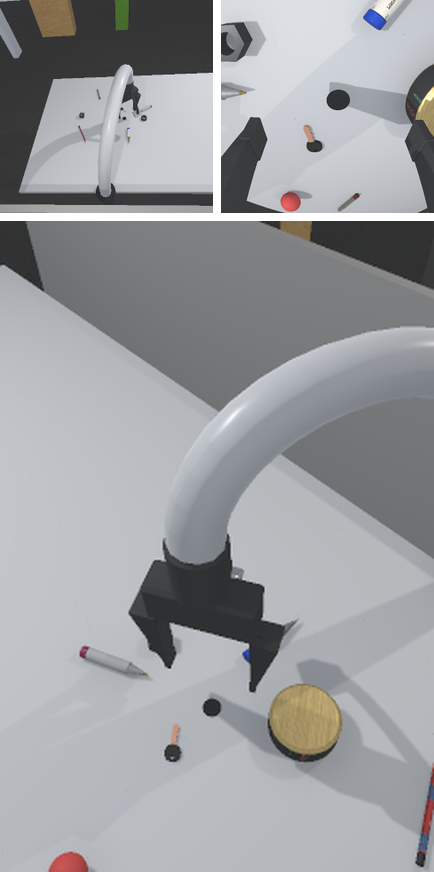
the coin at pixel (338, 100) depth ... 16 centimetres
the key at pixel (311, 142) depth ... 19 centimetres
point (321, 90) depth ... 15 centimetres
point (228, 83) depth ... 15 centimetres
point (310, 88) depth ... 15 centimetres
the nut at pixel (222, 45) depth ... 12 centimetres
